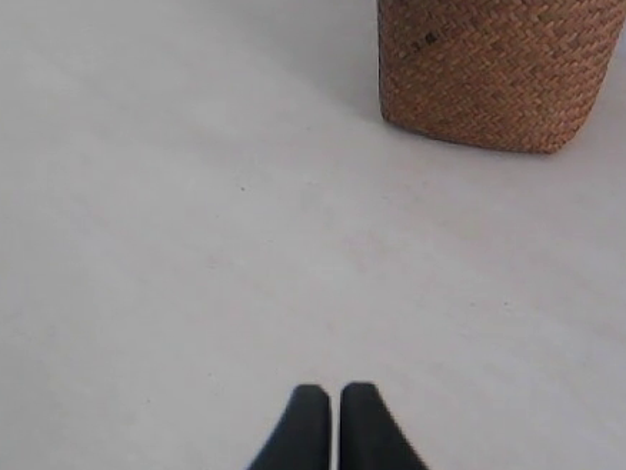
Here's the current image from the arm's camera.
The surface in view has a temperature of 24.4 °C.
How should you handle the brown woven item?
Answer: Grip gently, without crushing the weave.
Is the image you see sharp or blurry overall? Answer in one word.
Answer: Blurry
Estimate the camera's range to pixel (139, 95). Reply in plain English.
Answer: Roughly 65.9 cm.
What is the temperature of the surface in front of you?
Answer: The surface is at 24.4 °C.
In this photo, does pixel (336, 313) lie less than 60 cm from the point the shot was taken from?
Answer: yep
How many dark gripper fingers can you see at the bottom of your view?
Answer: You can see two dark gripper fingers.
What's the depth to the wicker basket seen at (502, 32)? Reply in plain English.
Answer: Estimated at 49.0 cm.
